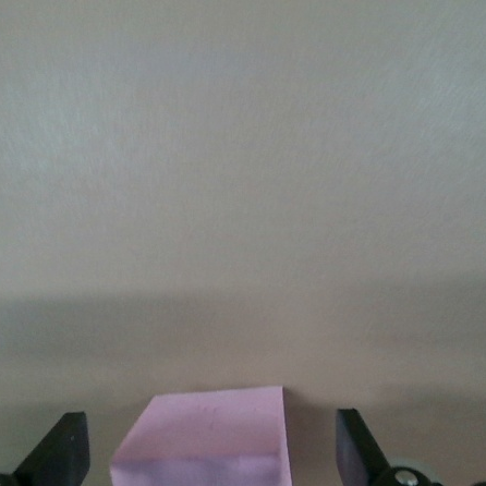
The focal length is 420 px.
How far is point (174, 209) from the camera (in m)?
0.202
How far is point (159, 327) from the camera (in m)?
0.210
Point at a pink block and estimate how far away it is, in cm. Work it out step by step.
Position in the image: (203, 457)
Edge pixels: (112, 467), (287, 454)
Span in pixels = √((287 - 112)² + (467 - 454)²) = 175 px
Real span ≈ 6.3 cm
Distance = focal length × real span / span in pixels = 420 × 6.3 / 175 = 15.1 cm
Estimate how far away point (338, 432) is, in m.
0.143
